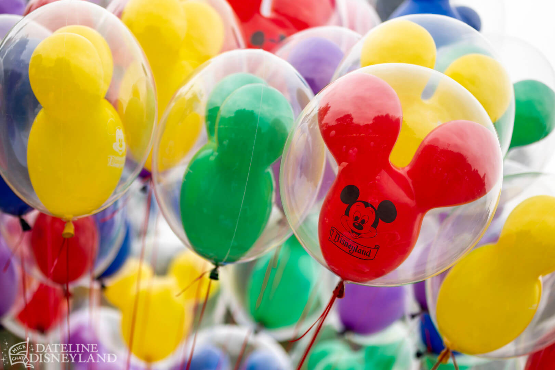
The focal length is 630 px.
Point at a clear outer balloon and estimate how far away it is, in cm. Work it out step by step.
Position in the image: (432, 227)
Endpoints: (335, 272), (448, 79)
Size in the image = sqrt((448 - 335)^2 + (272 - 79)^2) = 224 px
Physical size: about 38.5 cm
Distance from the camera = focal length * physical size / size in the image = 630 * 38.5 / 224 = 108.3 cm
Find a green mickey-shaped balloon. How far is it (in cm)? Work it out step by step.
Position in the image: (234, 168)
Endpoints: (211, 260), (257, 78)
Size in the image = sqrt((257 - 211)^2 + (260 - 78)^2) = 188 px
Physical size: about 36.5 cm
Distance from the camera = focal length * physical size / size in the image = 630 * 36.5 / 188 = 122.3 cm
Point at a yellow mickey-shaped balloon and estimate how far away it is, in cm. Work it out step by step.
Position in the image: (74, 124)
Endpoints: (72, 27), (75, 216)
Size in the image = sqrt((75 - 72)^2 + (216 - 27)^2) = 189 px
Physical size: about 35.4 cm
Distance from the camera = focal length * physical size / size in the image = 630 * 35.4 / 189 = 118.0 cm
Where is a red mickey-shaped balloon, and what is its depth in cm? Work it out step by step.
Position in the image: (388, 189)
Endpoints: (338, 274), (453, 121)
Size in the image = sqrt((453 - 338)^2 + (274 - 121)^2) = 191 px
Physical size: about 31.6 cm
Distance from the camera = focal length * physical size / size in the image = 630 * 31.6 / 191 = 104.2 cm
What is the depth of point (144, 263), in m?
1.789
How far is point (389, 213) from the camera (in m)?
1.034
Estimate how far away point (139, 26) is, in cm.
139.6
